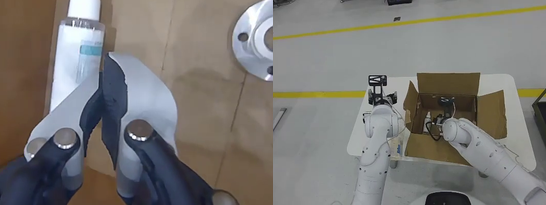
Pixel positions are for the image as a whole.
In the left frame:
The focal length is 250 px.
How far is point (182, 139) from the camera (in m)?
0.198
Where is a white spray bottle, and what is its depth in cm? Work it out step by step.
Position in the image: (80, 37)
Edges: (57, 35), (103, 41)
Size in the image = √((103 − 57)² + (41 − 35)²) = 46 px
True size ≈ 3.7 cm
Depth = focal length × true size ÷ size in the image = 250 × 3.7 ÷ 46 = 20.1 cm
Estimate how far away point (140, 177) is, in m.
0.082
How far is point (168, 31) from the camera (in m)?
0.197
